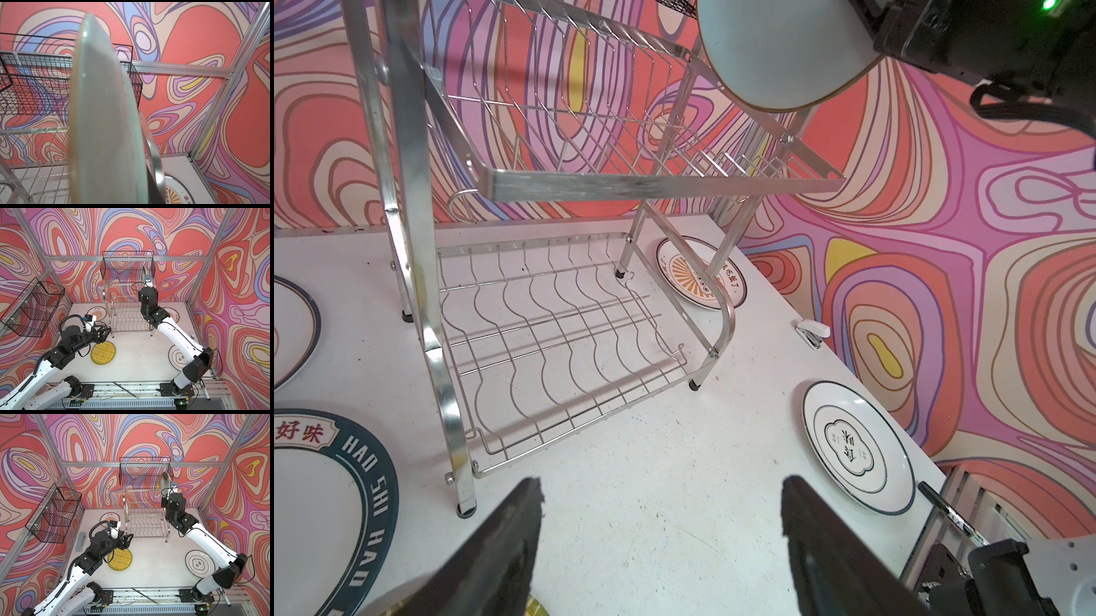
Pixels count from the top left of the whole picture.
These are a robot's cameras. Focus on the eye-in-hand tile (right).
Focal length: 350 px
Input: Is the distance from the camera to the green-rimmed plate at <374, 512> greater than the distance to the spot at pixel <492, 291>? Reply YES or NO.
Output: NO.
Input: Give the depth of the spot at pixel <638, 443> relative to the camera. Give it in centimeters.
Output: The spot at pixel <638, 443> is at a depth of 42.7 cm.
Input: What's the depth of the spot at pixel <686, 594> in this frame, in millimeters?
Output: From the lens, the spot at pixel <686, 594> is about 349 mm away.
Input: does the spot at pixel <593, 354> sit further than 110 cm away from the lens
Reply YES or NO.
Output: NO.
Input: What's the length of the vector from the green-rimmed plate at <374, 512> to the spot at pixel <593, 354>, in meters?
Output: The estimated distance from the spot at pixel <593, 354> to the green-rimmed plate at <374, 512> is 0.264 m.
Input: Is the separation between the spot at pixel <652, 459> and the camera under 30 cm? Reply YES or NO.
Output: NO.
